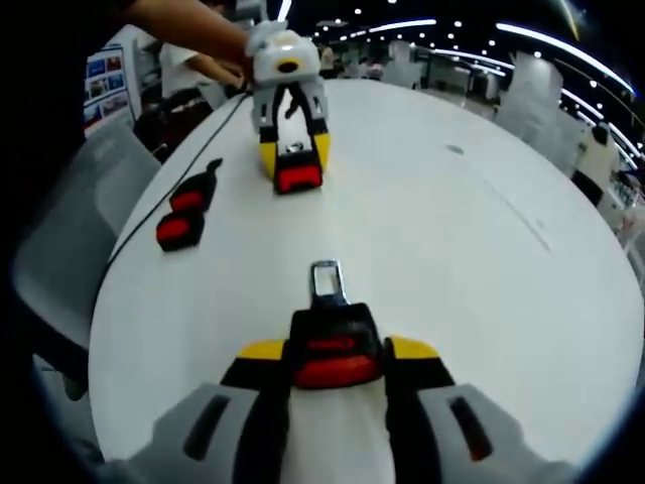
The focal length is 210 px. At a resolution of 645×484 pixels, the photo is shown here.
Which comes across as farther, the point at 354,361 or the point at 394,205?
the point at 394,205

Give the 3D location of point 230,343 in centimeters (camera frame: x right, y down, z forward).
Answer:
(-7.0, 6.7, 12.5)

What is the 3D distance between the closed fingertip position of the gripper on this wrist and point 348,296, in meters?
0.035

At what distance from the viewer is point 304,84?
8.00 inches

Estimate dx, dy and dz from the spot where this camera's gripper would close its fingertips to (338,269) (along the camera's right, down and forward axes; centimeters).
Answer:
(0.2, -4.5, 3.4)

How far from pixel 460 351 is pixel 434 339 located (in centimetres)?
2.2

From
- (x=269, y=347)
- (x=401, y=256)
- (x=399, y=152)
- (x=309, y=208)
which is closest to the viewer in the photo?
(x=269, y=347)

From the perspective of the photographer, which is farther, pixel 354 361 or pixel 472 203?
pixel 472 203

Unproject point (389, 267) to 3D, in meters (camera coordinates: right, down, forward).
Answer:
(0.046, 0.016, 0.163)

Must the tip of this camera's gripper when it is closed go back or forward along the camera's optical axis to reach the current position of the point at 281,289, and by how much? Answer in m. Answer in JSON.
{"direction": "forward", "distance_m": 0.028}

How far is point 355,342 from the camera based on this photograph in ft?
0.331

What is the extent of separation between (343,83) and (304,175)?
51.67 inches

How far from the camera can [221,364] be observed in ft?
0.375

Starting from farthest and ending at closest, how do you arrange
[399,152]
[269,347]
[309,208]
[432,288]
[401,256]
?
[399,152] > [309,208] > [401,256] > [432,288] > [269,347]

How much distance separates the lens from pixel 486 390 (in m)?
0.091

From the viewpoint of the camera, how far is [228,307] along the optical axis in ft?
0.469

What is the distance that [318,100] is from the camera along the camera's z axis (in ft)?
0.711

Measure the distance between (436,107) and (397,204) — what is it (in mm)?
759

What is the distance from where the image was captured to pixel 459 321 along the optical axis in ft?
0.423

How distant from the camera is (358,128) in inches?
15.02

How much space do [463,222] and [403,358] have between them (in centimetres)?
17.6

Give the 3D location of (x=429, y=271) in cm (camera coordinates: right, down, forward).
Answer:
(8.0, 2.0, 15.8)

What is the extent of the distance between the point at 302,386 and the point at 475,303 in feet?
0.456

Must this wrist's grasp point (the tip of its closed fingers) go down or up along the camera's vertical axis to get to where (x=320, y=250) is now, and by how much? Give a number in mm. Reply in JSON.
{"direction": "up", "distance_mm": 59}

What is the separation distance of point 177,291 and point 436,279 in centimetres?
22.0

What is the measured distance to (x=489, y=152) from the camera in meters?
0.346

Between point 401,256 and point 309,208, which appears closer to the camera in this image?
point 401,256
